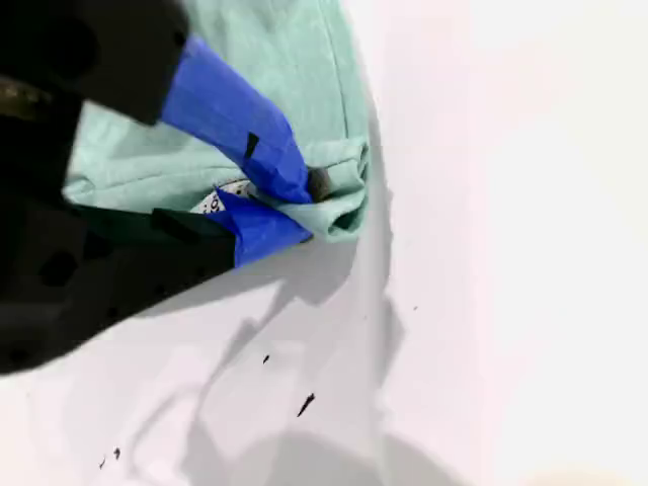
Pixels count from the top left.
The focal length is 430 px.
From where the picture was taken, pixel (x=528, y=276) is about 10.6 centimetres away.
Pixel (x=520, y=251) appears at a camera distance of 10.8 centimetres.
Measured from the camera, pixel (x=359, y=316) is 12.3 centimetres away.
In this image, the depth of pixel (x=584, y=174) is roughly 10.6 centimetres.
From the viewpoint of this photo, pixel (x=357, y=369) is 12.0 centimetres away.
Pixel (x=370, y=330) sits 12.1 centimetres from the camera.
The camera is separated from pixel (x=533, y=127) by 11.4 centimetres.
